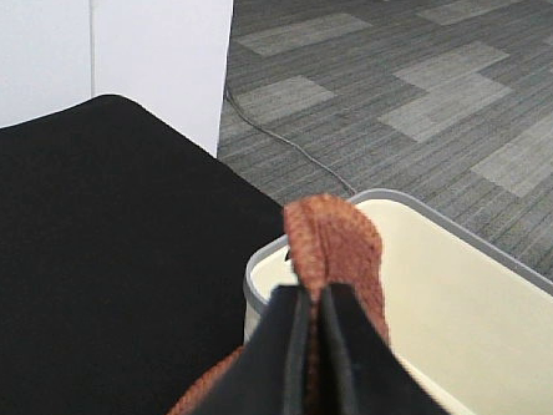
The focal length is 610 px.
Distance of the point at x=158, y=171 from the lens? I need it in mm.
About 1022 millimetres
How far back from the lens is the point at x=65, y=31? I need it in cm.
About 109.1 centimetres
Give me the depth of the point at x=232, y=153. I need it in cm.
About 236.8 centimetres
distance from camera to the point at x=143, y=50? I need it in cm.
About 125.9 centimetres
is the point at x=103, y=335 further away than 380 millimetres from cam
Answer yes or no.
Yes
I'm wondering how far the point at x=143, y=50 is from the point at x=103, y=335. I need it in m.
About 0.697 metres
